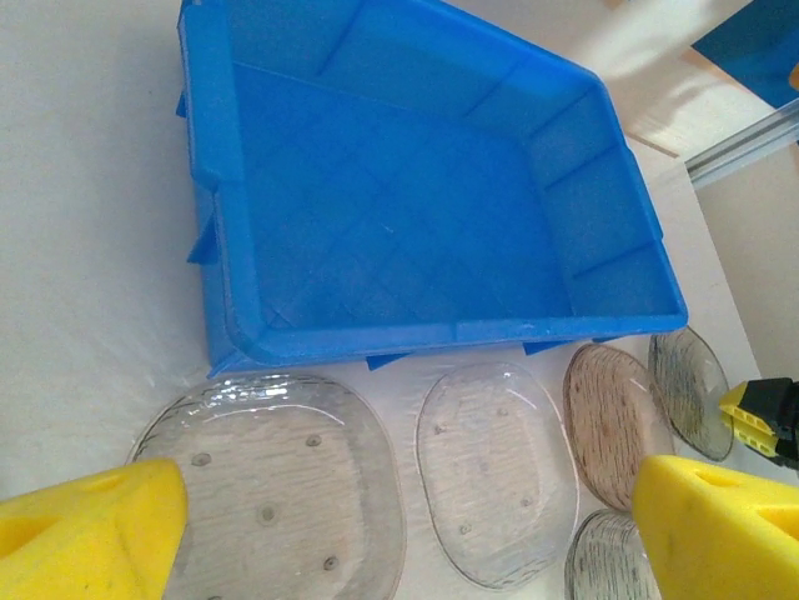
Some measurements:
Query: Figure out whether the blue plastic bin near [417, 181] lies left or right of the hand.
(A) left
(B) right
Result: B
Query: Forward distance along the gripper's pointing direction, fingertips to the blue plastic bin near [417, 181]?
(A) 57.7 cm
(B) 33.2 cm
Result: B
